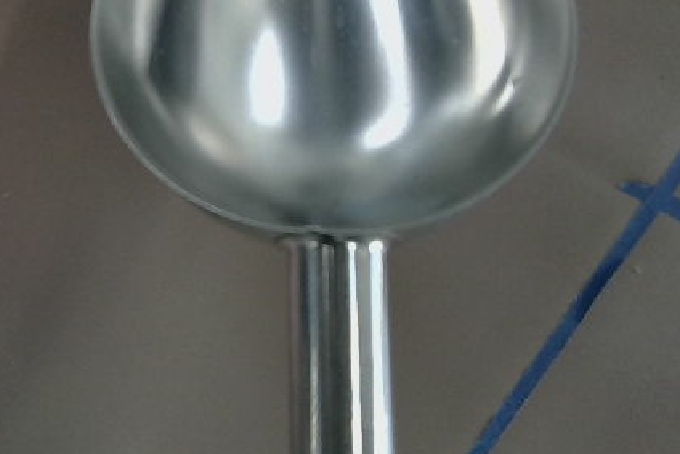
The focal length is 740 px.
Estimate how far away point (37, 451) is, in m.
0.412
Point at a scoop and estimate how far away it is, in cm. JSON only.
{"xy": [332, 8], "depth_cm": 12.6}
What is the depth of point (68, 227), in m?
0.379
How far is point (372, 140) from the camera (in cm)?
12.5
